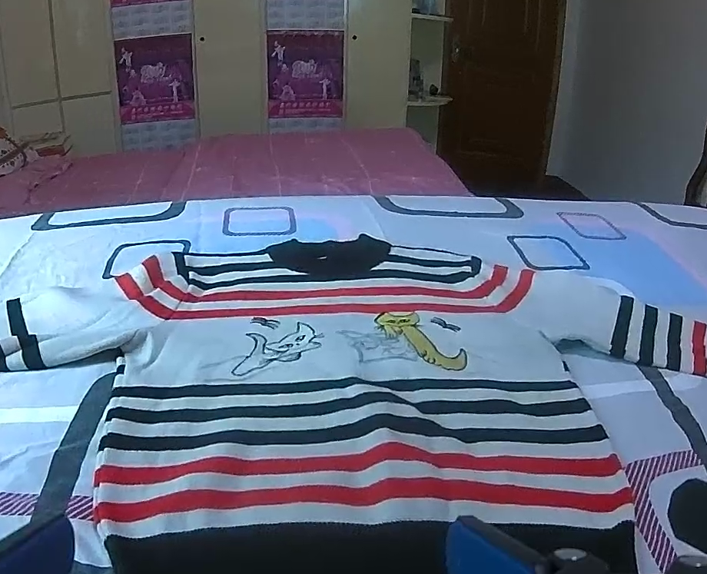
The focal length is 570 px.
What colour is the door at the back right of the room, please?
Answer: Dark brown
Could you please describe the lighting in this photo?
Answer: The scene is lit indoors, with the far side of the room looking dimmer than the bed in front.
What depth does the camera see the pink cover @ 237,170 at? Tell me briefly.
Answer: The depth of the pink cover @ 237,170 is 6.0 feet.
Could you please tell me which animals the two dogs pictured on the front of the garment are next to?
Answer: They look like cats, not dogs.
